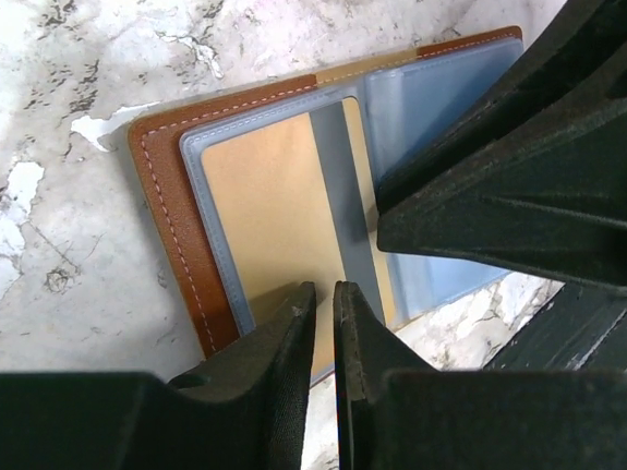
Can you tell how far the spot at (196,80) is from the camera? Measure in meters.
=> 0.128
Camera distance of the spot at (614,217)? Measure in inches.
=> 4.9
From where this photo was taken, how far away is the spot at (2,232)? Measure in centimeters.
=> 11.2
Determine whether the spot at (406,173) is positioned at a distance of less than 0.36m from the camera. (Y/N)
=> Y
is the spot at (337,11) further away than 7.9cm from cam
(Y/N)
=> Y
